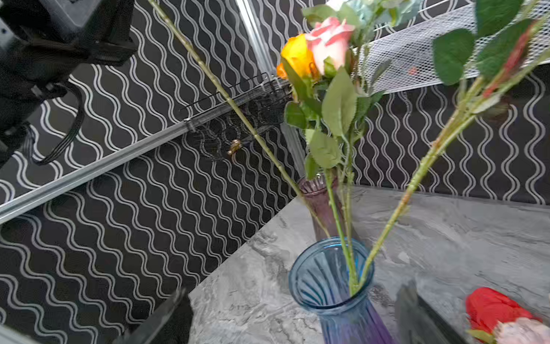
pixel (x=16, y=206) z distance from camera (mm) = 549
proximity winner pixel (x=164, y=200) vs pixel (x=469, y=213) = pixel (x=469, y=213)
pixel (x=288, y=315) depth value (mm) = 529
